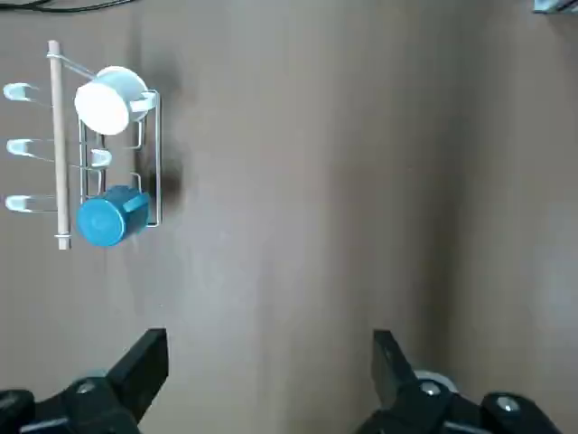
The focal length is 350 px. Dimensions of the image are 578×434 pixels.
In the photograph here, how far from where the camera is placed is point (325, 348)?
645 millimetres

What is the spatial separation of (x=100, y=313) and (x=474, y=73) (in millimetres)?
783

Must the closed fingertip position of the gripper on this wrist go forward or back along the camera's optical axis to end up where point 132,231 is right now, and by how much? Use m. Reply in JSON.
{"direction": "forward", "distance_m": 0.320}

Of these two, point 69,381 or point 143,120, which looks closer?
point 143,120

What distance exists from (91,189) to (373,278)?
1.710 feet

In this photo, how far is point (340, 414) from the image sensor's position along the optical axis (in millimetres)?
661

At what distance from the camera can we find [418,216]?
621 millimetres

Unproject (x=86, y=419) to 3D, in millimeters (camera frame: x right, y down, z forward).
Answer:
(-47, 45, 80)

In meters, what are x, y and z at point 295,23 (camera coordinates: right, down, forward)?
(0.009, -0.331, 0.581)

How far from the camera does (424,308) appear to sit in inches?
25.19

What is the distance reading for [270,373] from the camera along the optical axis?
650mm

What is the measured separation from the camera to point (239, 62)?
588mm

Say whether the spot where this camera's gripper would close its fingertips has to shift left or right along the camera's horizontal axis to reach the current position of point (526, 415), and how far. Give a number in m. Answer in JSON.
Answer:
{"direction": "right", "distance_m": 0.067}

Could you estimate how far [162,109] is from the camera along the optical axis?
595mm

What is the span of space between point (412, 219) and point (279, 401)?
0.418 meters

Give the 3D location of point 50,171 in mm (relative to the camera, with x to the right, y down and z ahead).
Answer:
(-418, -88, 603)

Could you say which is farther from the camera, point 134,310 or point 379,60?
point 134,310

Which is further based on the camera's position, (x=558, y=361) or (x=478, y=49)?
(x=558, y=361)

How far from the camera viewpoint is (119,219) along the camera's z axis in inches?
17.55

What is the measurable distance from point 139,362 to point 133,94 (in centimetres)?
42.8

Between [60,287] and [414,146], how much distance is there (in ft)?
2.226

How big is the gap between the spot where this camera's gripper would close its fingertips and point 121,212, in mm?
363

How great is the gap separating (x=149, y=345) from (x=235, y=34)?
0.583m

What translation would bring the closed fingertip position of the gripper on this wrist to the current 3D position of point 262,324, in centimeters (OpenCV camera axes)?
(-4.3, 13.5, 48.3)

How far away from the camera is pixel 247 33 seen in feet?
1.911
